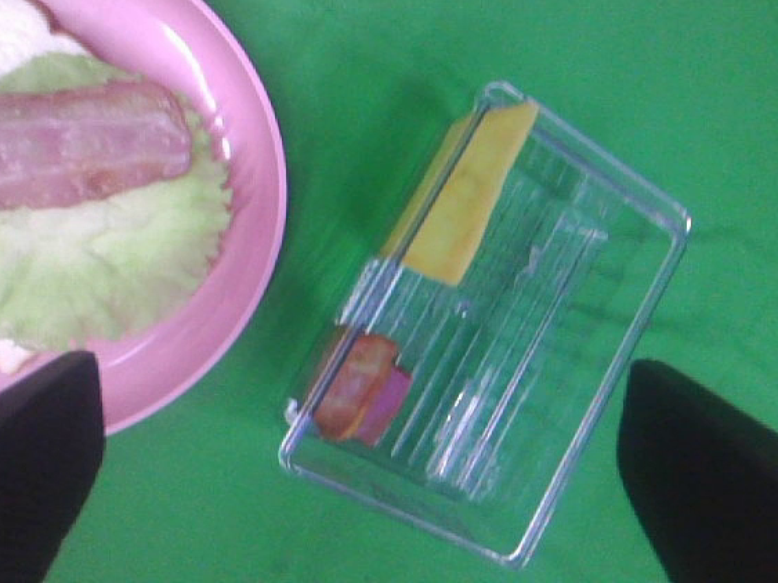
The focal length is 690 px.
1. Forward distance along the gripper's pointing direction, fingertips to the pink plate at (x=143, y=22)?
Roughly 7.7 inches ahead of the tips.
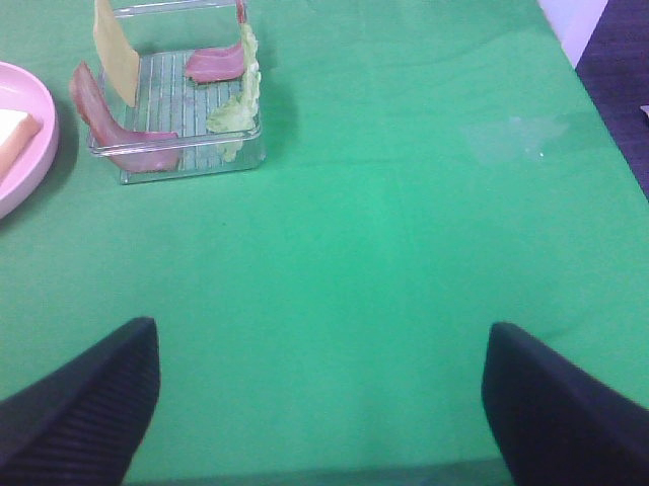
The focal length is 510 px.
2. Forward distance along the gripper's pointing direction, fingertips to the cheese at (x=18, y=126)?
Roughly 13.0 inches ahead of the tips.
